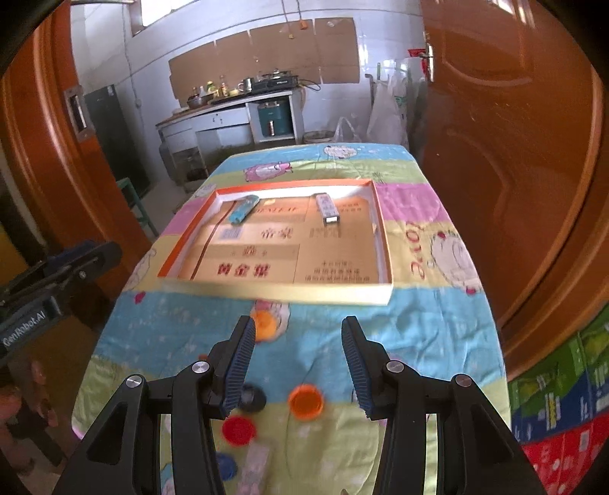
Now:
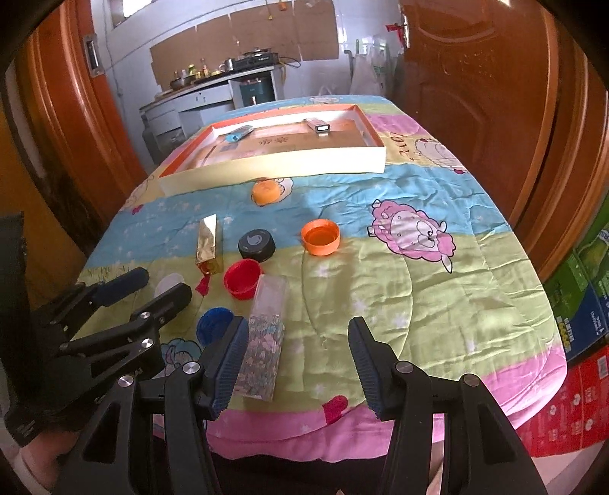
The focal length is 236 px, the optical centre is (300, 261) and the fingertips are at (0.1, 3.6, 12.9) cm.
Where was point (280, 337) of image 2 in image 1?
[263, 488]
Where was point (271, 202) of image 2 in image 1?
[266, 339]
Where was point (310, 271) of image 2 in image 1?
[293, 431]
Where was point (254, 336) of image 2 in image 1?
[245, 483]
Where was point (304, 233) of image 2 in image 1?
[291, 398]
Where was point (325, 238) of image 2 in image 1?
[309, 405]
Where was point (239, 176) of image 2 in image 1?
[237, 294]
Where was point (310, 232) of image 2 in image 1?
[296, 398]
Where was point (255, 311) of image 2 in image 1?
[246, 466]
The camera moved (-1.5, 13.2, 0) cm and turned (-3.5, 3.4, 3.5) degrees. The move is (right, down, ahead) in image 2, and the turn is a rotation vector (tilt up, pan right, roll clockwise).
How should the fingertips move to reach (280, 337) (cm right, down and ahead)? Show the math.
Same point in image 1: (263, 488)
Lens distortion: too large to triangulate
Depth by eye ≈ 13.9 cm
Right of the camera ≈ -1.2 cm
Down from the camera ≈ 4.7 cm
Offset = (right, down, depth) - fingertips = (-1.2, 4.7, 13.9) - (0.1, 3.6, 12.9) = (-1.3, 1.1, 1.0) cm
If I closed now, would that point be between the fingertips? maybe
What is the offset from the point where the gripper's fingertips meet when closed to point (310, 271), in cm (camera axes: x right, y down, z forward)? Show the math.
Same point in image 1: (293, 431)
Lens distortion: too large to triangulate
Depth by eye ≈ 17.6 cm
Right of the camera = (x - centre x) × depth / focal length = (310 - 300) × 17.6 / 236 = 0.7 cm
Down from the camera = (y - centre y) × depth / focal length = (271 - 261) × 17.6 / 236 = 0.7 cm
Offset = (right, down, depth) - fingertips = (0.7, 0.7, 17.6) - (0.1, 3.6, 12.9) = (0.6, -2.9, 4.7) cm
If I closed now, would that point be between the fingertips? no
